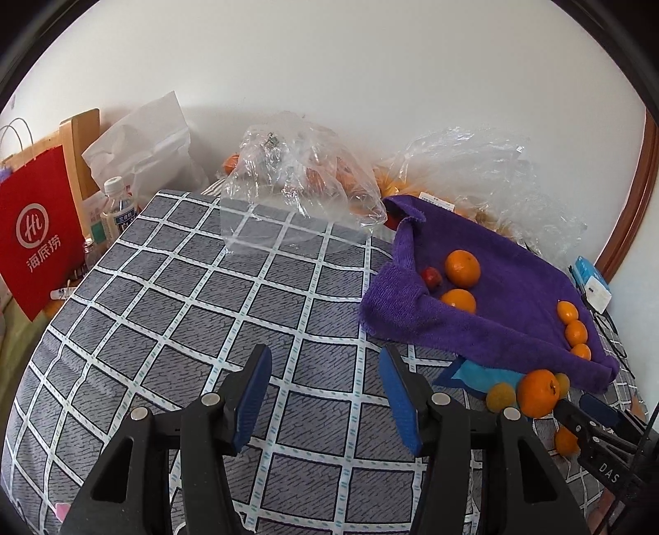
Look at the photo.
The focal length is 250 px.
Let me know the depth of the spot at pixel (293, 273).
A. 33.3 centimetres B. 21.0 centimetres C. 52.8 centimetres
B. 21.0 centimetres
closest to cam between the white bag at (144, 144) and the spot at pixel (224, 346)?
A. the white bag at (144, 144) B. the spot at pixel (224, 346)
B. the spot at pixel (224, 346)
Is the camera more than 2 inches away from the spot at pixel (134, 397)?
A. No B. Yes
B. Yes
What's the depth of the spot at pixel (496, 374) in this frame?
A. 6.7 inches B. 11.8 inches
A. 6.7 inches
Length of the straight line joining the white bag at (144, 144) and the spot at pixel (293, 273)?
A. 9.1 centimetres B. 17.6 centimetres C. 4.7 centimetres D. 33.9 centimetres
D. 33.9 centimetres
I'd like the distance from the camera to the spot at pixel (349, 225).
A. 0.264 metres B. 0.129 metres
A. 0.264 metres
